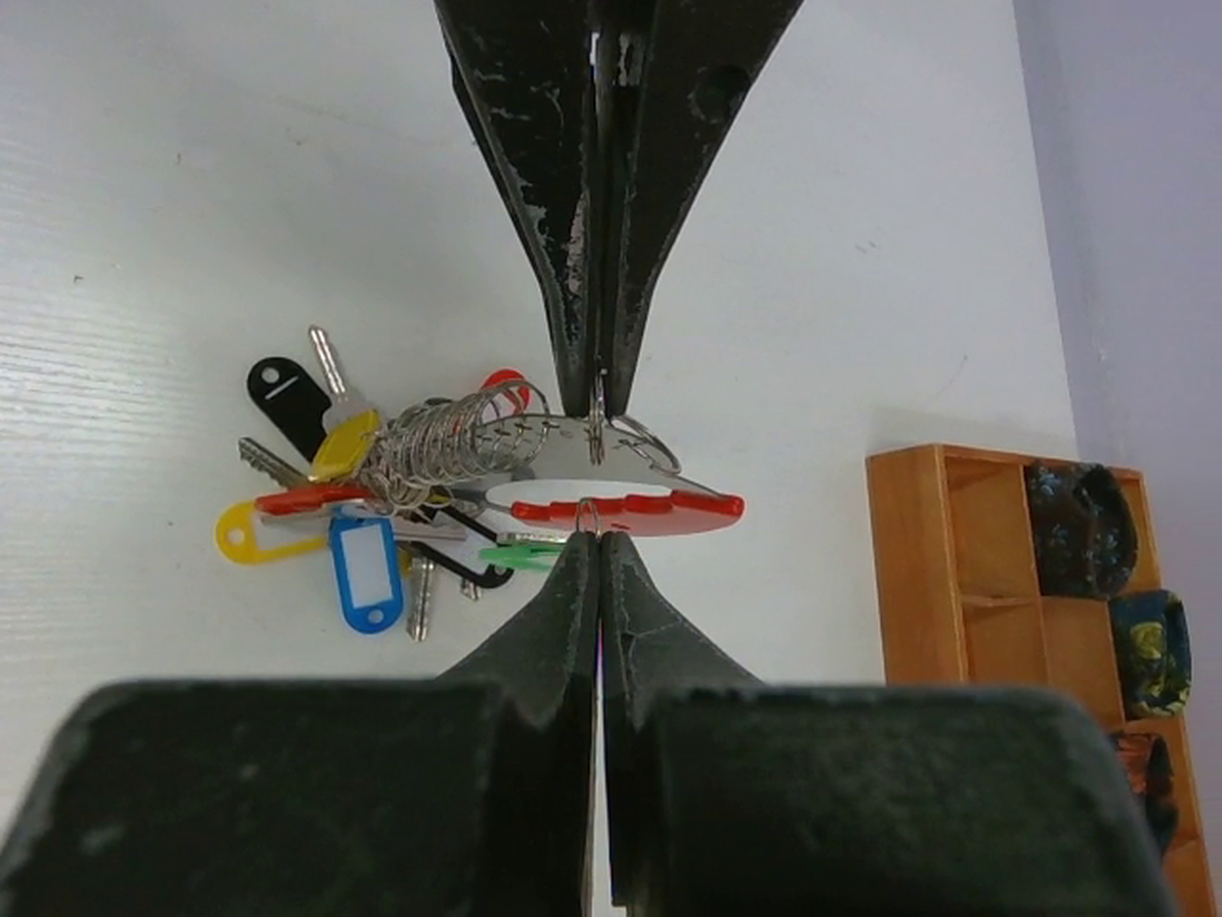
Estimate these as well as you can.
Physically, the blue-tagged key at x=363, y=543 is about 4.3 centimeters in length.
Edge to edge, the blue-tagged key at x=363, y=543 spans 2.1 centimeters.
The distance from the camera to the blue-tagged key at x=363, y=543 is 27.0 centimeters.
